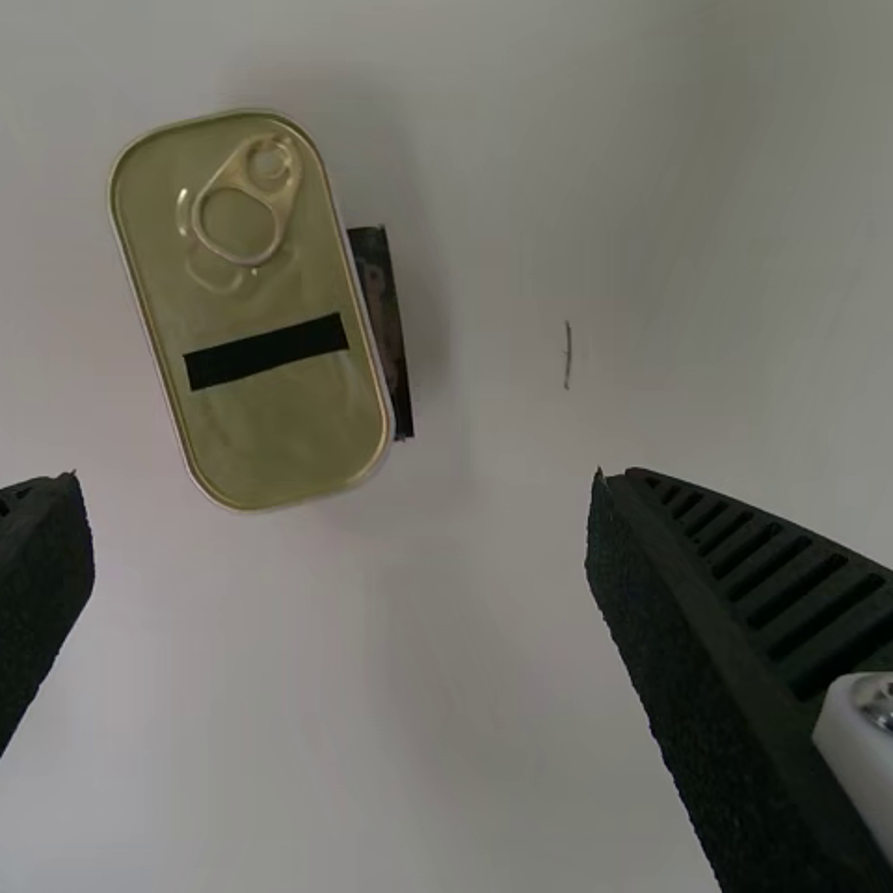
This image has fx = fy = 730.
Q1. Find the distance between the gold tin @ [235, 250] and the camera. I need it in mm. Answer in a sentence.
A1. Seen from the camera, the gold tin @ [235, 250] lies at a depth of 187 millimeters.

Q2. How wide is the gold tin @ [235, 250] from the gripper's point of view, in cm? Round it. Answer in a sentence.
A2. To fit around the gold tin @ [235, 250], the fingers should spread 6 centimeters.

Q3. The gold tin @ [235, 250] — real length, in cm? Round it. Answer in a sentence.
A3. A ruler laid along the gold tin @ [235, 250] would read about 10 centimeters.

